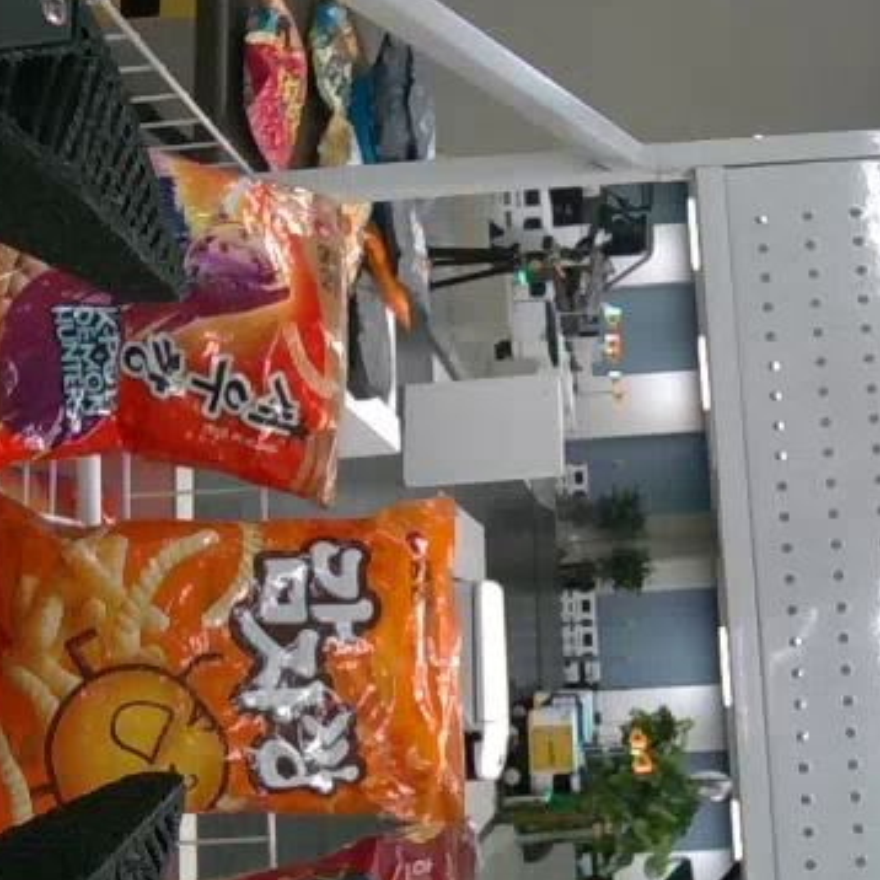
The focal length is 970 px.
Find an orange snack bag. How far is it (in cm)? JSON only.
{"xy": [271, 662], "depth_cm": 45.2}
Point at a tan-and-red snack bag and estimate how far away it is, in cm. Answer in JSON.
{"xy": [20, 365], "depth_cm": 40.8}
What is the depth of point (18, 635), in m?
0.42
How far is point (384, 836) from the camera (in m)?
0.49
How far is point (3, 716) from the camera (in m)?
0.42
